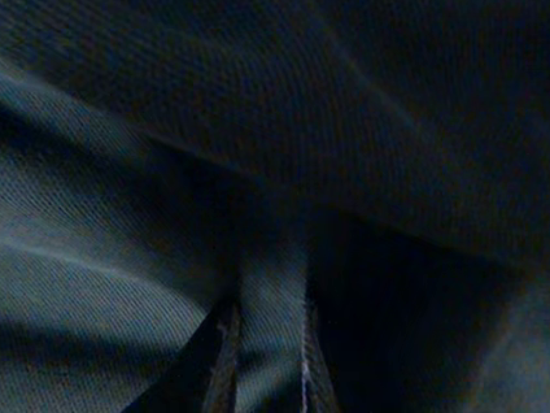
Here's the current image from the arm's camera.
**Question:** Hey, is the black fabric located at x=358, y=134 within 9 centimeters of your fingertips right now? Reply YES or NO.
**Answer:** YES

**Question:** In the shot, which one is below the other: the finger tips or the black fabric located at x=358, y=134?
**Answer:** the finger tips

